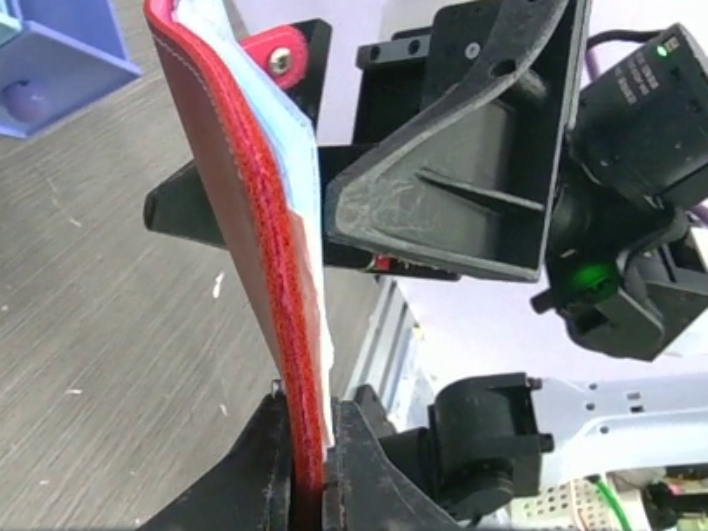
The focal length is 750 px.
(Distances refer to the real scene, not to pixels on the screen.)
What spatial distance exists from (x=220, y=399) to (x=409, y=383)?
347mm

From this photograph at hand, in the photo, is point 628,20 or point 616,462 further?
point 628,20

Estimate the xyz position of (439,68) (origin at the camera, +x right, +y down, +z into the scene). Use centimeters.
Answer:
(3.1, -7.2, 28.4)

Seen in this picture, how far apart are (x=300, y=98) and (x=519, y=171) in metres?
0.101

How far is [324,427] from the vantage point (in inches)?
3.90

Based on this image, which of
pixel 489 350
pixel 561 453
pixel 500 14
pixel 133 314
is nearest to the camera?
pixel 500 14

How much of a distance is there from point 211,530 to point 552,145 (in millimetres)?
196

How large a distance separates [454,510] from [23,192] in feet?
1.097

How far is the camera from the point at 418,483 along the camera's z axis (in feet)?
1.708

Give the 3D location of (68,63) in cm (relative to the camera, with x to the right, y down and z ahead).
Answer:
(-12.5, -8.8, 32.9)

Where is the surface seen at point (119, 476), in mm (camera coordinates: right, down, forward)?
(-115, 103, 355)

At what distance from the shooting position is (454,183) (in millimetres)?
226

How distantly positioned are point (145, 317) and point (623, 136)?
265 millimetres

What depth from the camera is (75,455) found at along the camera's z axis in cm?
33.5

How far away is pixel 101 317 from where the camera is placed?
15.21 inches

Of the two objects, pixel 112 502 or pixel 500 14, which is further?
pixel 112 502

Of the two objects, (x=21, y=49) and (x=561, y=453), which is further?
(x=561, y=453)

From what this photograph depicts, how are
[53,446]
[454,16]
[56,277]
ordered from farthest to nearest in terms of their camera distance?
[56,277], [53,446], [454,16]

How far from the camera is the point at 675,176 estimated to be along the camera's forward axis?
1.049 feet

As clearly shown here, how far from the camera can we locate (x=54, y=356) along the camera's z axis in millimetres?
346

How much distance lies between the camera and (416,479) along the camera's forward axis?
522 mm

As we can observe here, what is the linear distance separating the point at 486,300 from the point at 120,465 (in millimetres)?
544

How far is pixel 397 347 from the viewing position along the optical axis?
2.551ft
